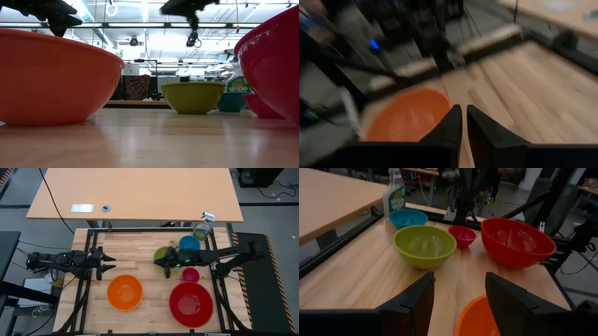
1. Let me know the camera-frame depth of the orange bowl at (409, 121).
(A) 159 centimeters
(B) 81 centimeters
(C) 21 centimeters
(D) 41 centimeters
(D)
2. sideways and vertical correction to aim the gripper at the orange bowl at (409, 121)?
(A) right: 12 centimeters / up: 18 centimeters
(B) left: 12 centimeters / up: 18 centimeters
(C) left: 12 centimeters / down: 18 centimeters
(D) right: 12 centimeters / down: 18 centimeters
(C)
